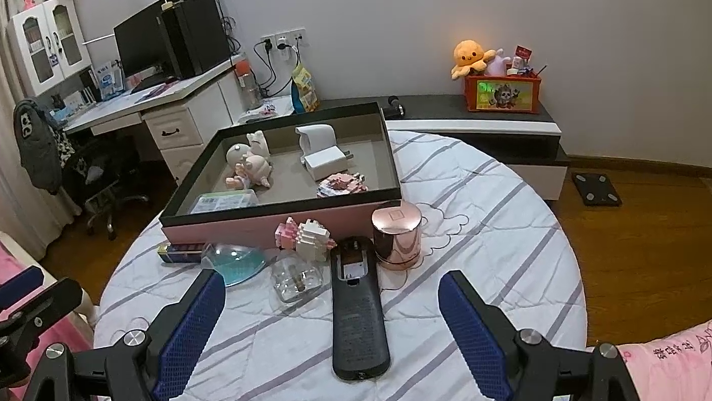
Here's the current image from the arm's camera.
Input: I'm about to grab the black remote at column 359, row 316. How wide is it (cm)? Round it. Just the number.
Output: 4
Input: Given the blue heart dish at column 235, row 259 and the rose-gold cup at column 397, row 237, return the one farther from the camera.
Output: blue heart dish
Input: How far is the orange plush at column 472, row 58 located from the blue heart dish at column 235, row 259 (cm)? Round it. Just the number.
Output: 117
